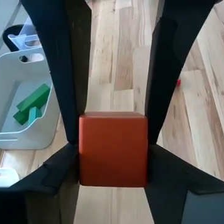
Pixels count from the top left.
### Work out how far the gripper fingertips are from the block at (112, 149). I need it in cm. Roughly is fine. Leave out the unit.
2

